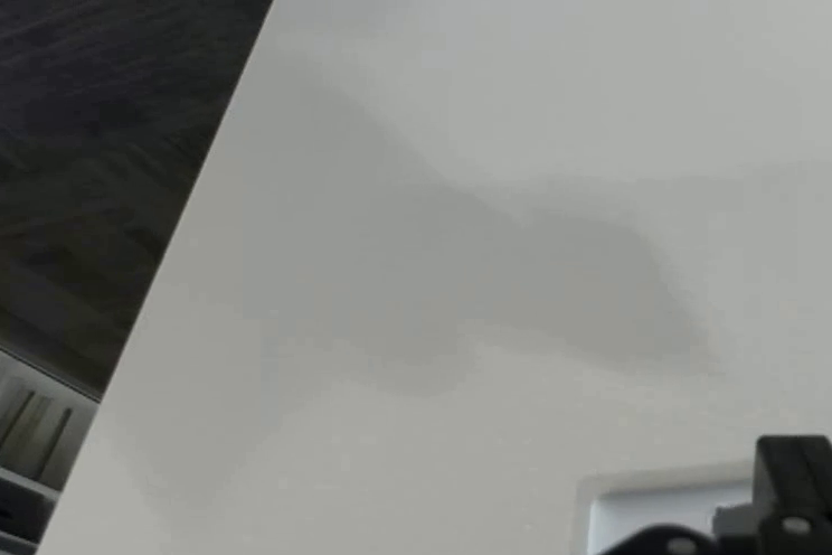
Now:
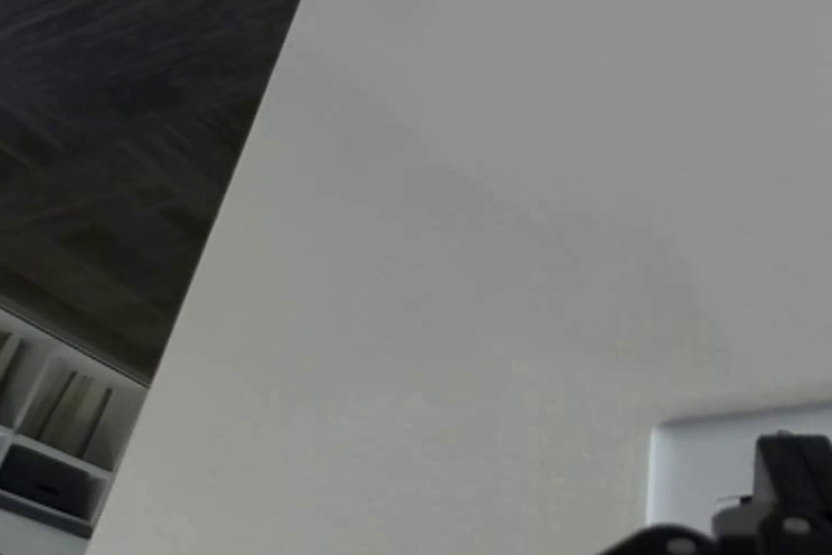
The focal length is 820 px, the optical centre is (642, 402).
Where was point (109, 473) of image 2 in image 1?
[57, 493]
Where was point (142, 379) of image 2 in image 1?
[97, 397]
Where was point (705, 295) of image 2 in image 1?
[649, 362]
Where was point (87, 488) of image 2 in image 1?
[42, 511]
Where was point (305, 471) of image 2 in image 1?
[240, 535]
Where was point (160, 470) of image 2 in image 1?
[90, 529]
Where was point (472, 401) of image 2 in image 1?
[412, 465]
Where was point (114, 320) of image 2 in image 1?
[75, 339]
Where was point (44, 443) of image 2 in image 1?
out of view
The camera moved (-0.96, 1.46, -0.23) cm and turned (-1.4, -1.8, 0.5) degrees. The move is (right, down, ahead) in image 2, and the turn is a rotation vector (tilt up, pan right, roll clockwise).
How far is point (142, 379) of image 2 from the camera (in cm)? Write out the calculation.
In image 1: (97, 397)
Lens distortion: small
Corrected for the turn = (97, 397) rotated by (1.4, 1.8, -0.5) degrees = (133, 382)
Shift in x = 133 − 142 = -9 px, too small to triangulate
Depth ≈ 233.9 cm
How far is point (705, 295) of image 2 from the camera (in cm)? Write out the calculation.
In image 1: (649, 362)
Lens distortion: small
Corrected for the turn = (649, 362) rotated by (1.4, 1.8, -0.5) degrees = (674, 342)
Shift in y = 342 − 295 = 47 px
Pixels from centre = 342 − 402 = -60 px
Depth = (focal length × move down − pixels from centre × move ahead) / shift = (820 × 1.46 − (-60) × (-0.23)) / 47 = (1197.2 − 13.8) / 47 = 1183.4 / 47 = 25.2 cm
